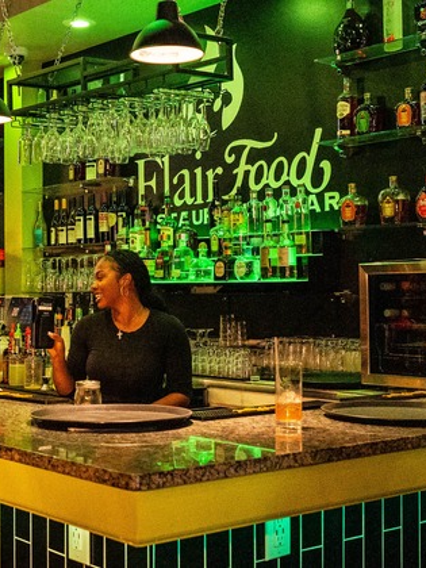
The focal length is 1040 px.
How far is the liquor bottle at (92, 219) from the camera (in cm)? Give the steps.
Edges: (92, 195), (91, 243)
True span ~ 31.7 cm
Span in the image = sqrt((92 - 91)**2 + (243 - 195)**2) = 48 px
Distance = focal length * true span / span in the image = 1040 * 31.7 / 48 = 686.8 cm
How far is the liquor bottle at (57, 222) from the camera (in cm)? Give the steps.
Edges: (57, 199), (57, 245)
True span ~ 33.1 cm
Span in the image = 245 - 199 = 46 px
Distance = focal length * true span / span in the image = 1040 * 33.1 / 46 = 748.3 cm
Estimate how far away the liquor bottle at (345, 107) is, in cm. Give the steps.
Edges: (346, 76), (346, 137)
True span ~ 30.4 cm
Span in the image = 137 - 76 = 61 px
Distance = focal length * true span / span in the image = 1040 * 30.4 / 61 = 518.3 cm
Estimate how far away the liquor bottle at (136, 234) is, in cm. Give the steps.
Edges: (140, 218), (140, 256)
True span ~ 22.9 cm
Span in the image = 256 - 218 = 38 px
Distance = focal length * true span / span in the image = 1040 * 22.9 / 38 = 626.7 cm
